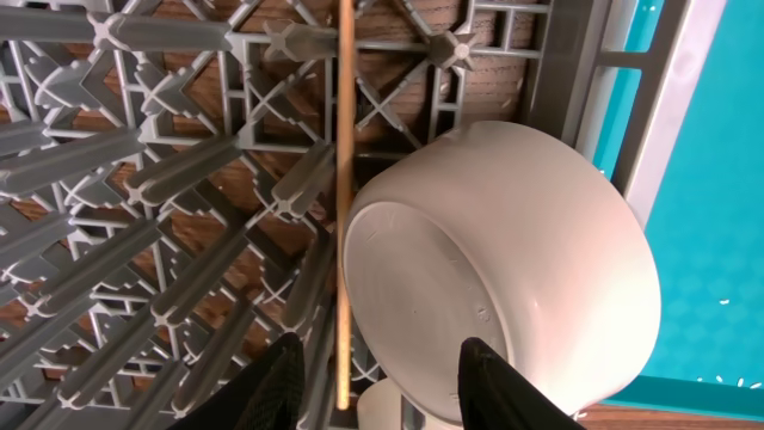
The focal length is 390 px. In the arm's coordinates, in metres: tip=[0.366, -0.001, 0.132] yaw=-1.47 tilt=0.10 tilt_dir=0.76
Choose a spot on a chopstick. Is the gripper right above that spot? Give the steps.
Chopstick: at (344, 179)
Spot straight below the gripper: (387, 269)
Offset right in the image ≈ -0.026 m
Offset up in the image ≈ 0.011 m
Image right, in the arm's axes = (cos(yaw), sin(yaw)) = (cos(-1.47), sin(-1.47)) = (0.101, -0.995)
Image up, in the arm's axes = (-sin(yaw), cos(yaw)) = (0.995, 0.101)
Move = offset right * image right + offset up * image up = -0.026 * (0.101, -0.995) + 0.011 * (0.995, 0.101) = (0.008, 0.027) m
Target = tip + move = (0.366, -0.001) + (0.008, 0.027) = (0.374, 0.026) m
Length of the move = sqrt(0.008^2 + 0.027^2) = 0.028 m
Lined up (within 0.02 m)? 0.028 >= 0.02, so no
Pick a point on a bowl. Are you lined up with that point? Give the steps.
Bowl: at (537, 275)
Spot straight below the gripper: (387, 269)
Offset right in the image ≈ 0.040 m
Offset up in the image ≈ 0.016 m
Image right, in the arm's axes = (cos(yaw), sin(yaw)) = (cos(-1.47), sin(-1.47)) = (0.101, -0.995)
Image up, in the arm's axes = (-sin(yaw), cos(yaw)) = (0.995, 0.101)
Move = offset right * image right + offset up * image up = 0.040 * (0.101, -0.995) + 0.016 * (0.995, 0.101) = (0.020, -0.038) m
Target = tip + move = (0.366, -0.001) + (0.020, -0.038) = (0.386, -0.039) m
Length of the move = sqrt(0.020^2 + (-0.038)^2) = 0.043 m
Lined up (within 0.02 m)? 0.043 >= 0.02, so no
